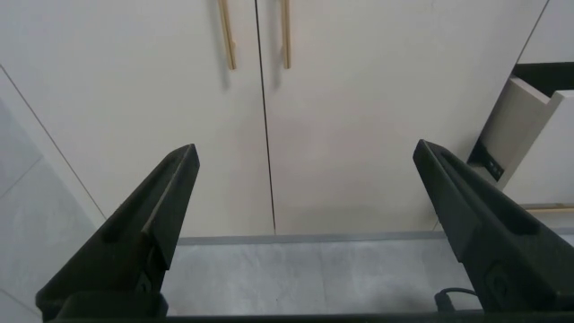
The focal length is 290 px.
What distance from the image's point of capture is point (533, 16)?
1.280 feet

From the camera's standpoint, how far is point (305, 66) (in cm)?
42.2

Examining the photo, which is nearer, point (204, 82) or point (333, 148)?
point (204, 82)

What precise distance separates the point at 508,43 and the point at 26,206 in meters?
0.798

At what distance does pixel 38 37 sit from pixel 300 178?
446 mm

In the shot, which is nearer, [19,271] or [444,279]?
[19,271]

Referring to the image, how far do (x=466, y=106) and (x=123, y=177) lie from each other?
620mm

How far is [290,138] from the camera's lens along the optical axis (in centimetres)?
50.4

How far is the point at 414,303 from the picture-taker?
676 millimetres

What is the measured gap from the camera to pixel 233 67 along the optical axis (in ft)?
1.363

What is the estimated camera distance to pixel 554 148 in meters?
0.511

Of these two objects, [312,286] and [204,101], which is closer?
[204,101]

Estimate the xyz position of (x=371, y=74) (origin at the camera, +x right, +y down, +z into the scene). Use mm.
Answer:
(127, -137, 434)

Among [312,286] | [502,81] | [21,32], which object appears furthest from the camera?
[312,286]

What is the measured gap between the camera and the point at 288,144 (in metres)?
0.511

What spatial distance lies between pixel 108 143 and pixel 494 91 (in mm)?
643

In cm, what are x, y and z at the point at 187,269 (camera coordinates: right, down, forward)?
(-25.0, 26.4, 74.2)

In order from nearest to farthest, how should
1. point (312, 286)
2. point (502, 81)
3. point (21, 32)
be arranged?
point (21, 32)
point (502, 81)
point (312, 286)

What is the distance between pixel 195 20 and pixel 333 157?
31.1 cm

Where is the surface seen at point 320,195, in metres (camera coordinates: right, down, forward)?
(0.070, 0.060, 0.599)

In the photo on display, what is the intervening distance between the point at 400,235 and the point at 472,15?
0.542 m

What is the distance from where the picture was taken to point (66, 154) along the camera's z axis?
51.0 cm

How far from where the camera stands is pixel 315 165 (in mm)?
546
